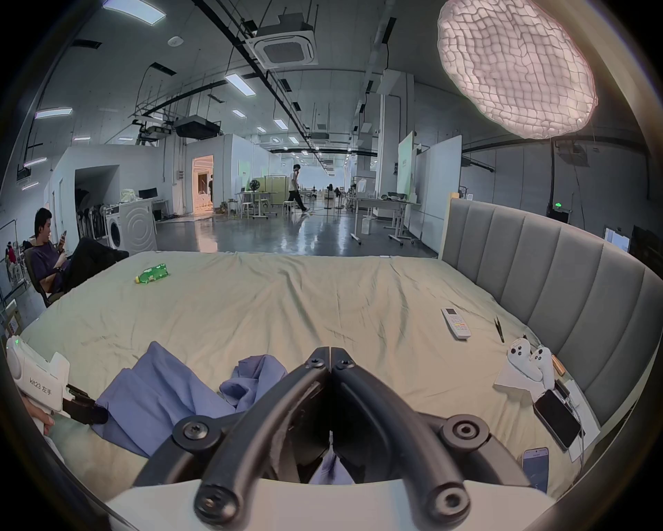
Measured from the camera, the farther of the point at (251, 265) and the point at (294, 197) is the point at (294, 197).
A straight line from the point at (284, 167) to the point at (236, 168) would be 1.80 m long.
Of the point at (435, 217) and the point at (260, 102), the one sitting further away is the point at (260, 102).
The distance between the lens and the point at (284, 167) is 6.69 m.
Measured from the camera, the point at (433, 194) is 2.84 m away.
